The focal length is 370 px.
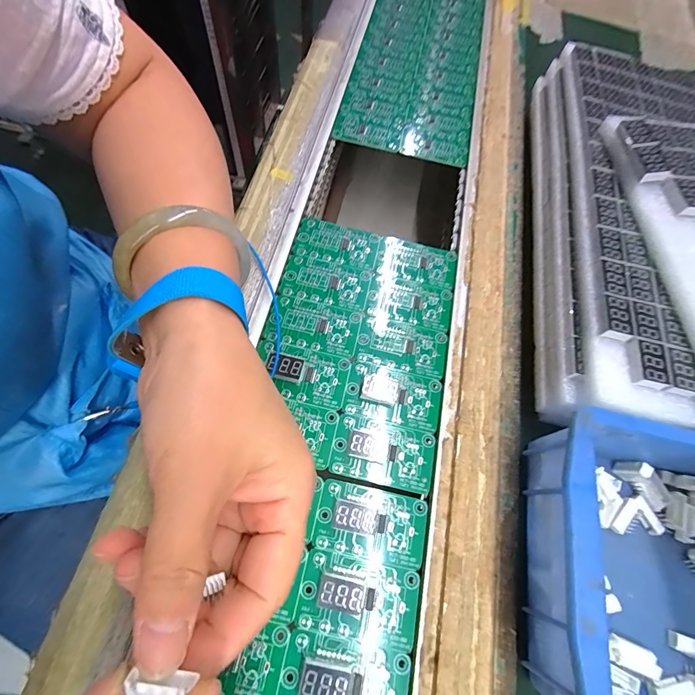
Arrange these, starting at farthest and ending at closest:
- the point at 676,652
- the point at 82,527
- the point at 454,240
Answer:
the point at 82,527, the point at 454,240, the point at 676,652

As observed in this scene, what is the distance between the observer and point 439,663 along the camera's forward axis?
18.1 centimetres

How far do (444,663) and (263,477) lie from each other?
0.453ft

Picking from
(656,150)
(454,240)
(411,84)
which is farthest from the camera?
(411,84)

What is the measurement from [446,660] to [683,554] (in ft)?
0.482

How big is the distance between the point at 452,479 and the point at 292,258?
7.47 inches

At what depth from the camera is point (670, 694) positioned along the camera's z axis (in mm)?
177

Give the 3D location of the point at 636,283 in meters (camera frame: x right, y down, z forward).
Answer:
(0.158, -0.035, 0.204)

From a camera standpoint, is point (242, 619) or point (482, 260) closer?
point (242, 619)

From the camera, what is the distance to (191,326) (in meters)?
0.148

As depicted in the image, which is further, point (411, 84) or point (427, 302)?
point (411, 84)

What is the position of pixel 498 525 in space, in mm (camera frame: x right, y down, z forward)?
(84, 99, 207)

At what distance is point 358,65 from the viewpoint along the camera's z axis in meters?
0.403

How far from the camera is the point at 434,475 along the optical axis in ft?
0.734

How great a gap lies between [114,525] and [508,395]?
23.6cm

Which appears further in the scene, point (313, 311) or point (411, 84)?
point (411, 84)

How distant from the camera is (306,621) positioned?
0.625 ft

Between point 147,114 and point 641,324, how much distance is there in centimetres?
30.1

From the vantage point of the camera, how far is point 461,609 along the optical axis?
0.190 metres

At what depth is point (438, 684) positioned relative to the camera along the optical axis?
178mm

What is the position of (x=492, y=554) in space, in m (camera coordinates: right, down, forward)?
(0.079, 0.112, 0.201)

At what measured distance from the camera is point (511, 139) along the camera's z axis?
34.4 cm
